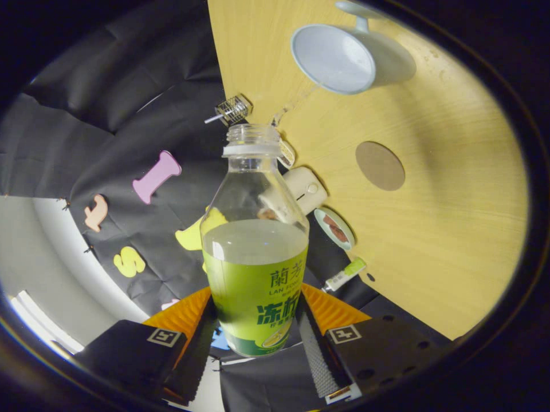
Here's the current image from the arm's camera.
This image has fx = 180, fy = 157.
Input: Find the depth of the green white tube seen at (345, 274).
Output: About 734 millimeters
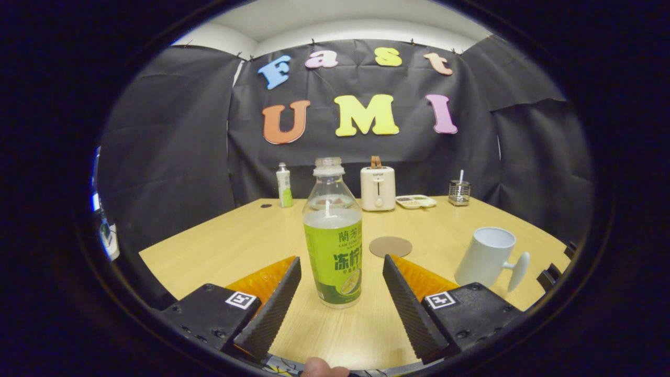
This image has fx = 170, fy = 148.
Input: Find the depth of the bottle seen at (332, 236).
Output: About 144 millimeters
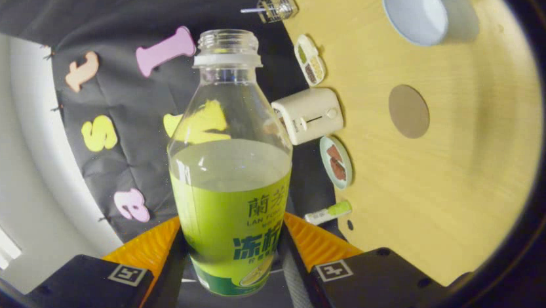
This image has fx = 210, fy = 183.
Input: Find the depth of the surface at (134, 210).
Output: About 972 millimeters
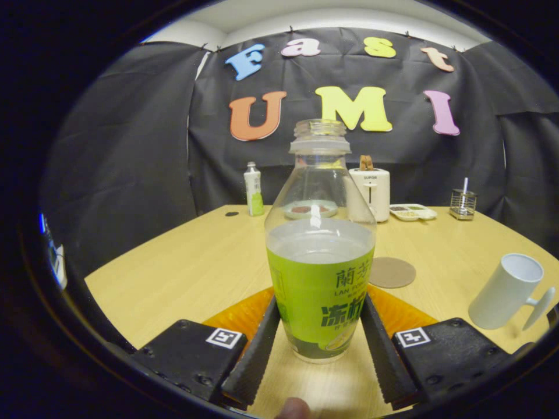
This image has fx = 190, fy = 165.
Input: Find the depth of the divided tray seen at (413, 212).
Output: About 495 millimeters
